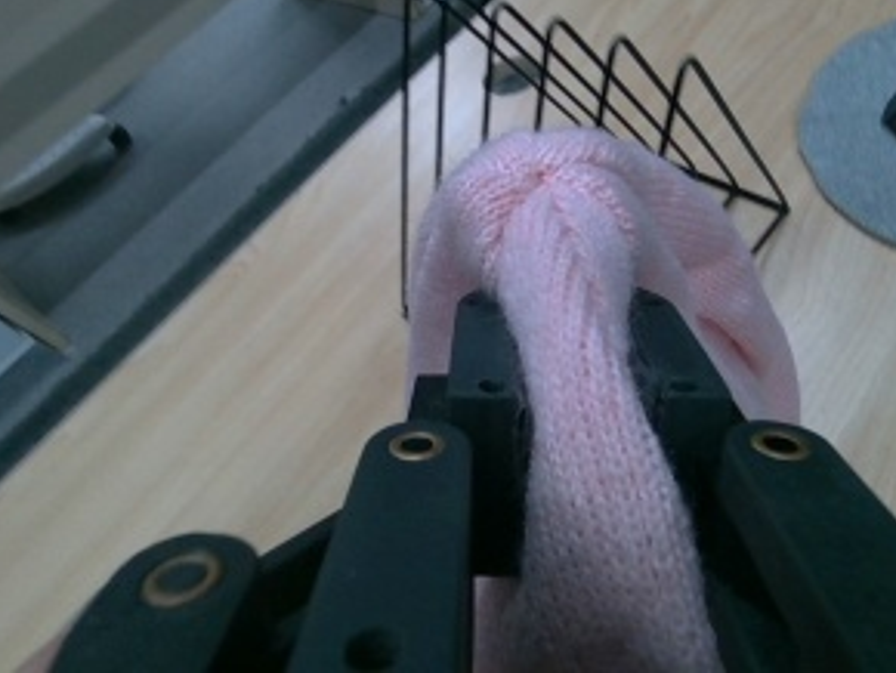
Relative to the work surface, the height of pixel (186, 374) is 0.000 meters.
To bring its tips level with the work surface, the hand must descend 0.241 meters.
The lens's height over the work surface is 0.338 meters.
